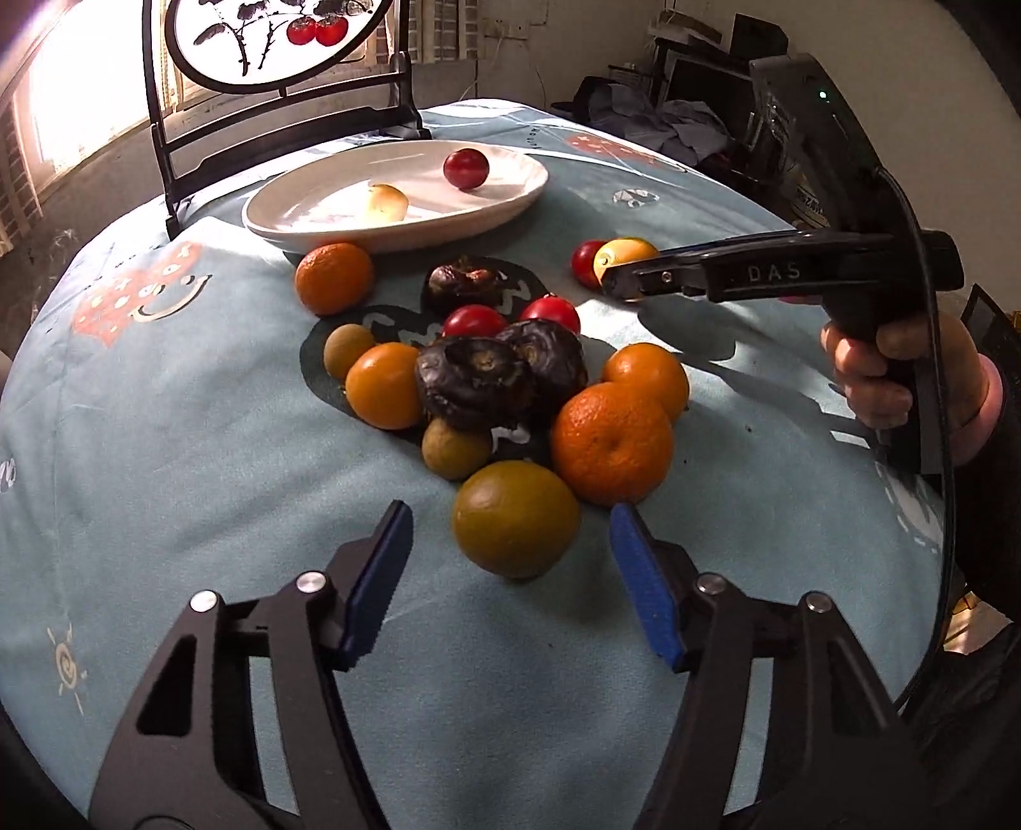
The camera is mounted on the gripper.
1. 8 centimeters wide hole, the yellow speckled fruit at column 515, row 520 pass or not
Yes.
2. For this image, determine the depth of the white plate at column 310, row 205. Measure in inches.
11.4 inches.
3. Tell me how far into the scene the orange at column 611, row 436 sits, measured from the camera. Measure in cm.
12.7 centimeters.
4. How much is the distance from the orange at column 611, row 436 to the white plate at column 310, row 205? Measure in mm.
329 millimeters.
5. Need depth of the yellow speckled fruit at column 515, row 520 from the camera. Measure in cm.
11.0 centimeters.
